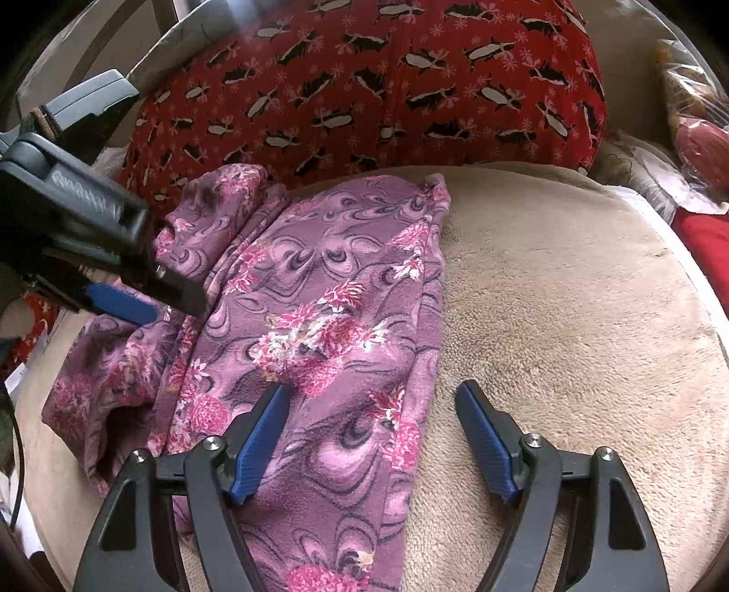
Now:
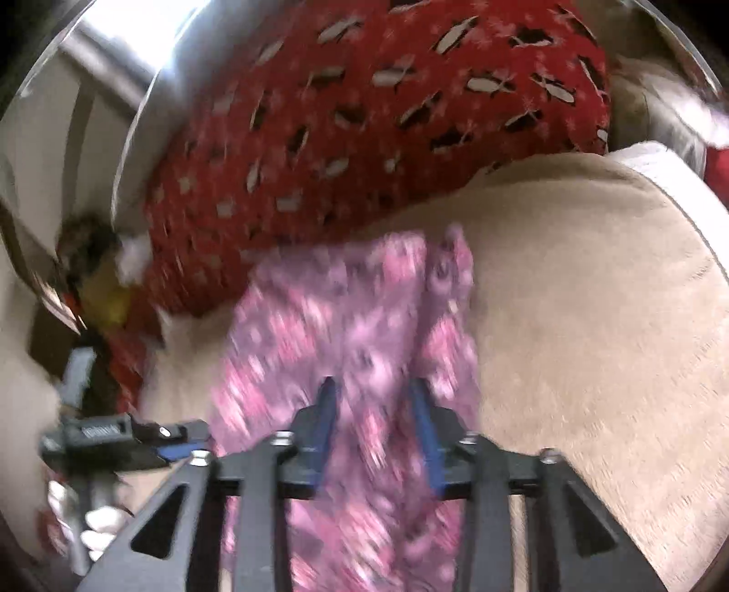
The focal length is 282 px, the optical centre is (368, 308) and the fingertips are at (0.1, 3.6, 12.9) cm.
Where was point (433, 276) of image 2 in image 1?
[406, 206]
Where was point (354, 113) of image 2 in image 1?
[376, 79]
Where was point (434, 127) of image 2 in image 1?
[439, 115]
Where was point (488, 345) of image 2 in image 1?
[456, 263]
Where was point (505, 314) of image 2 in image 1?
[475, 246]
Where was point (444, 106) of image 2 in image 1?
[454, 101]
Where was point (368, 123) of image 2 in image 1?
[384, 91]
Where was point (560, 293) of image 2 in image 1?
[529, 240]
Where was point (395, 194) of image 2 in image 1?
[379, 162]
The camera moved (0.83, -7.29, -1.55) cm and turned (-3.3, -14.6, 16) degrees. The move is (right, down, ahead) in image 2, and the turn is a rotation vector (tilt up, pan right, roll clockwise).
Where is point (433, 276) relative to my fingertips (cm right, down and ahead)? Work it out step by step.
In image 1: (406, 206)
Lens distortion: small
Corrected for the turn = (406, 206) rotated by (3.3, 14.6, -16) degrees = (449, 163)
Parallax in y = 163 − 276 = -113 px
Pixels from centre = 163 − 308 = -145 px
Depth = (focal length × move down − pixels from centre × move ahead) / parallax = (282 × (-7.29) − (-145) × (-1.55)) / (-113) = (-2055.78 − 224.75) / (-113) = -2280.53 / (-113) = 20.2 cm
Right of the camera = (x − centre x) × depth / focal length = (433 − 368) × 20.2 / 282 = 4.7 cm
Down from the camera = (y − centre y) × depth / focal length = (276 − 308) × 20.2 / 282 = -2.3 cm
Offset = (right, down, depth) − fingertips = (4.7, -2.3, 20.2) − (0.1, 3.6, 12.9) = (4.6, -5.9, 7.3) cm
Between the fingers? no
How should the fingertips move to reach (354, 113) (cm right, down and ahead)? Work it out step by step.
In image 1: (376, 79)
Lens distortion: too large to triangulate
Depth ≈ 24.4 cm
Right of the camera ≈ -1.5 cm
Down from the camera ≈ -20.5 cm
Offset = (right, down, depth) − fingertips = (-1.5, -20.5, 24.4) − (0.1, 3.6, 12.9) = (-1.6, -24.1, 11.5) cm
Between the fingers? no
